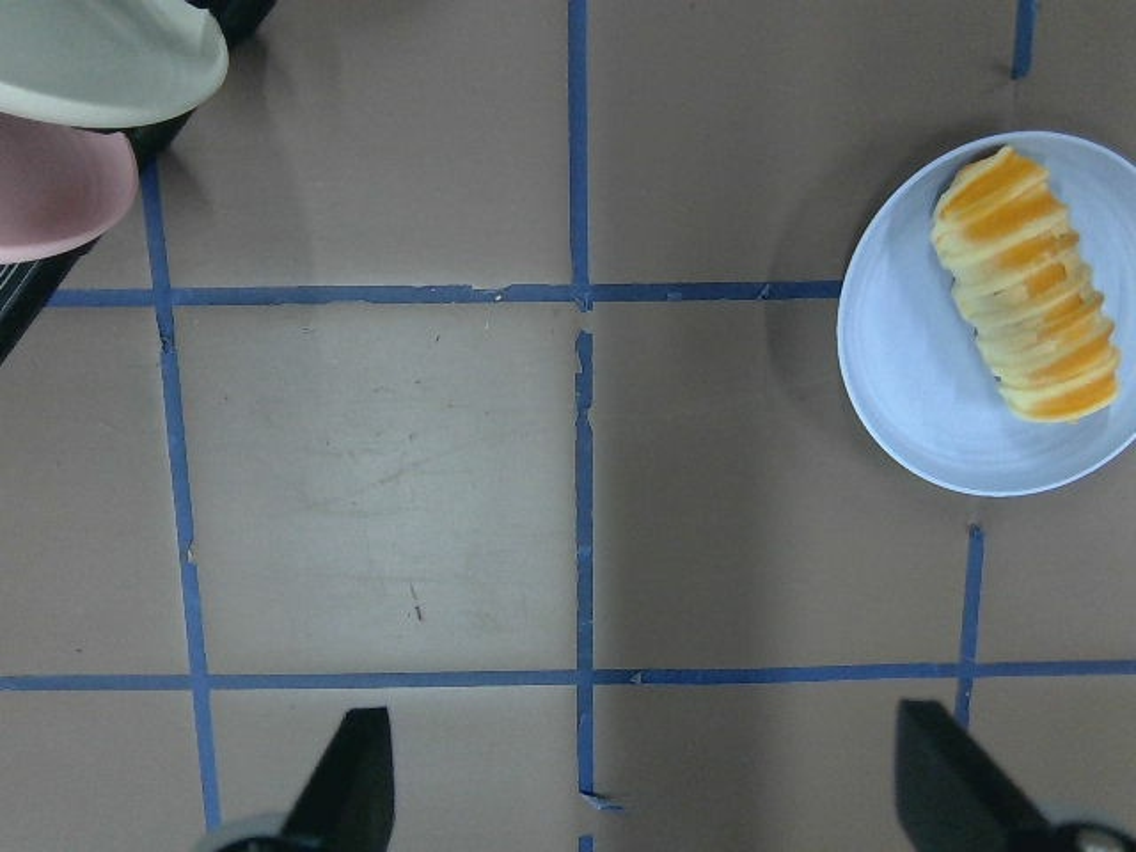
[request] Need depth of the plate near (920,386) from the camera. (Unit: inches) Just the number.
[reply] 19.0
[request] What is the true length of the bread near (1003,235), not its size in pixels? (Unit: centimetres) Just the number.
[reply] 15.0
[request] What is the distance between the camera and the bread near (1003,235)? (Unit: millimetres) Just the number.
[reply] 426
